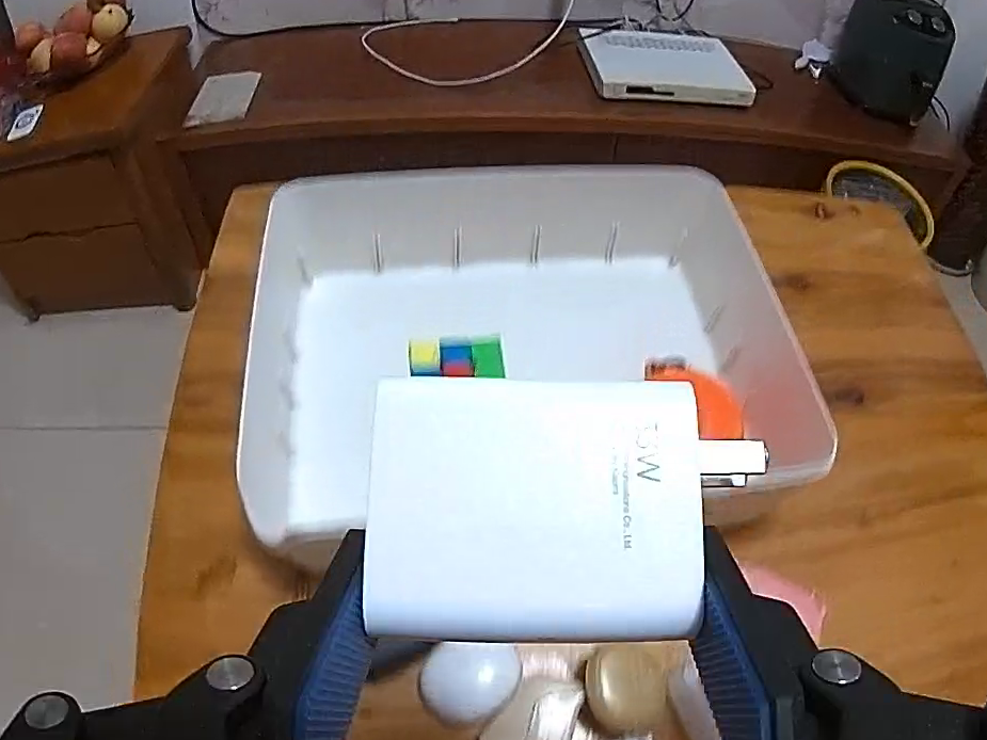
Width-wise, the white charger comes in at 2.1 inches.
Of the wooden table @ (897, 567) and the white charger, the one farther from the camera is the wooden table.
The camera is separated from the white bin by 14.1 inches.
In this image, the depth of the colourful cube is roughly 14.6 inches.
